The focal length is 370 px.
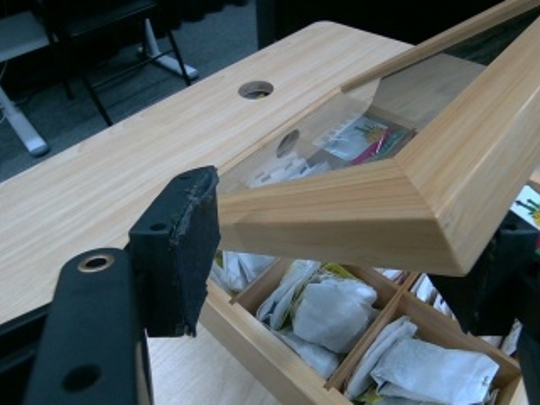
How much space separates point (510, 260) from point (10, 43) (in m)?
2.049

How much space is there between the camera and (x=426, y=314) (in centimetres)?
19.8

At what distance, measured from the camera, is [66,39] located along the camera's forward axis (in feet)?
4.302

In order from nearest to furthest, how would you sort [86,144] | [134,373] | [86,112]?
1. [134,373]
2. [86,144]
3. [86,112]

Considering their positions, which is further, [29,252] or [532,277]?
[29,252]

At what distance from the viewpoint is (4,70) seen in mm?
1738

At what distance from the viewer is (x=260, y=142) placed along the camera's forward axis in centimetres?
30.2

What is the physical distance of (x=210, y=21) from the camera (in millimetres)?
2417

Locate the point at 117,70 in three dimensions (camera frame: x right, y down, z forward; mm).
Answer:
(-808, -706, 1977)

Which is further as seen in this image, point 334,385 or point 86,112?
point 86,112

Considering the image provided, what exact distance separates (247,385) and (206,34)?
2368 mm

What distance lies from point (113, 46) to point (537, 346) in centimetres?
243.0

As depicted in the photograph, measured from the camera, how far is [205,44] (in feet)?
7.128

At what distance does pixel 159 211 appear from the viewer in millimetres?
86

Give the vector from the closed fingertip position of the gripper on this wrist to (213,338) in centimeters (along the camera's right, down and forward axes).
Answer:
(-5.8, 9.4, 16.0)

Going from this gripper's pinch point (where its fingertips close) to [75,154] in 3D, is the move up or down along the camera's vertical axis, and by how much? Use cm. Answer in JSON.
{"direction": "up", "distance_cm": 6.3}

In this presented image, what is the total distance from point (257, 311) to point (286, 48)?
1.624ft

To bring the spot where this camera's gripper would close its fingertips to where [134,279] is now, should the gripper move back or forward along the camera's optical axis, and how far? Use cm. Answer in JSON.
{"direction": "back", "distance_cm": 4.0}

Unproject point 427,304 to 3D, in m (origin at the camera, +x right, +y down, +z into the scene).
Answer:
(0.088, 0.057, 0.198)

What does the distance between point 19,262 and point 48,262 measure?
27 mm

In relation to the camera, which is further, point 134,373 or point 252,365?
point 252,365

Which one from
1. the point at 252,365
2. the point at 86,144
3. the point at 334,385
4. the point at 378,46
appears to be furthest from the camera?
the point at 378,46

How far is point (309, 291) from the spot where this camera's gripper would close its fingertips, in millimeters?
112

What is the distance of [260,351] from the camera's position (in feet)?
0.618

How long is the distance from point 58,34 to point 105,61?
769mm

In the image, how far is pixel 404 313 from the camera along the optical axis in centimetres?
20.9

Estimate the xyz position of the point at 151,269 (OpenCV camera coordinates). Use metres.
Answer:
(-0.025, 0.014, 0.079)
